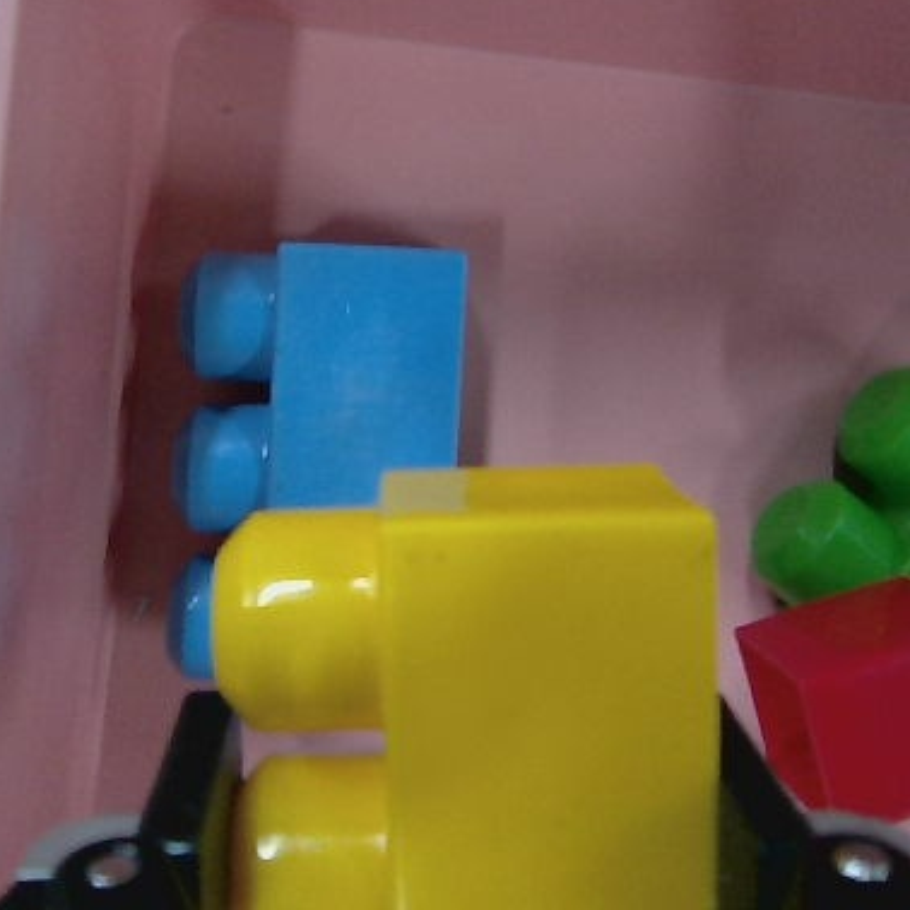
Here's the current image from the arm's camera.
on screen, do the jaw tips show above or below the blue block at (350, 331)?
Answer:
Below
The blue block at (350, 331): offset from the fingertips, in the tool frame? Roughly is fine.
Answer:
Left by 0.02 m, then up by 0.05 m, then forward by 0.07 m
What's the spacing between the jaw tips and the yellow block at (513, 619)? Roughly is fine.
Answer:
0.04 m
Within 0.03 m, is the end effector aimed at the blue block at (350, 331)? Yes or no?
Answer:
No
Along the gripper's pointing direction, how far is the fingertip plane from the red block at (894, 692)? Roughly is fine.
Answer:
0.04 m
